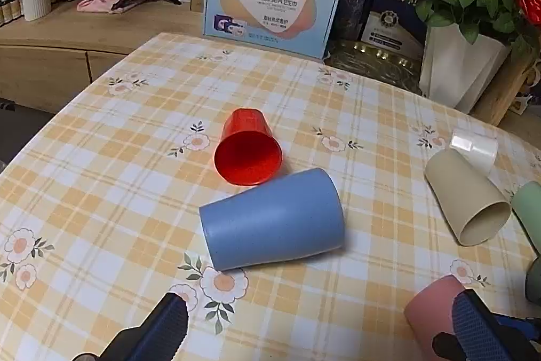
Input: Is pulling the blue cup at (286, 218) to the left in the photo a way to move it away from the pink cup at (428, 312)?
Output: yes
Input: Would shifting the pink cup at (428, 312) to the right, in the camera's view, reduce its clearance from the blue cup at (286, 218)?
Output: no
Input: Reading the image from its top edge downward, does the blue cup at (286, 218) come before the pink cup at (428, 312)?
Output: yes
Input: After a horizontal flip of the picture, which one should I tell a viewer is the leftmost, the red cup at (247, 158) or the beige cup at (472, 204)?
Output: the beige cup
